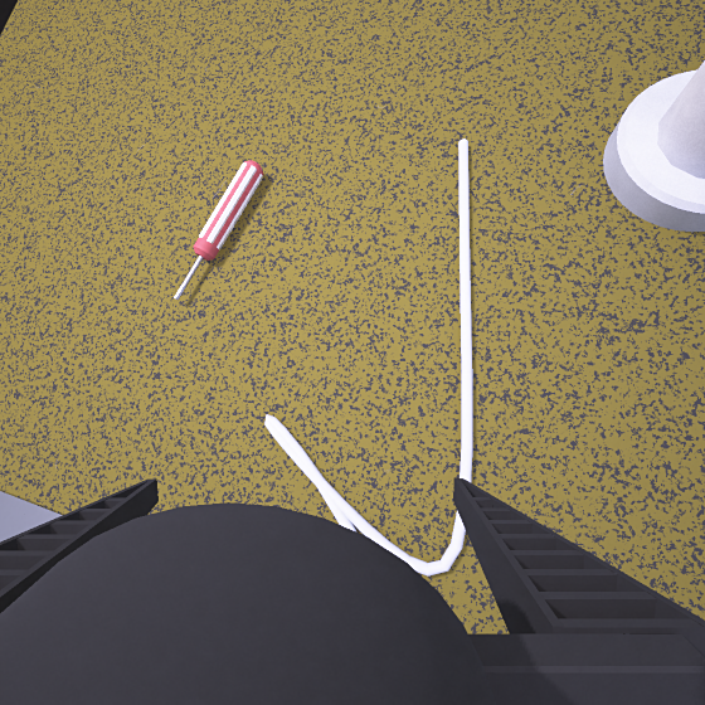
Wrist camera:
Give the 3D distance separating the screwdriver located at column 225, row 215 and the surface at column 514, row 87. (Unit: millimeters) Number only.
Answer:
208
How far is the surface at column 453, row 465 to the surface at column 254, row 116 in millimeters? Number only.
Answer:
282
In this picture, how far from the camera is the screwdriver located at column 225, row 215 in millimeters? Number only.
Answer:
252
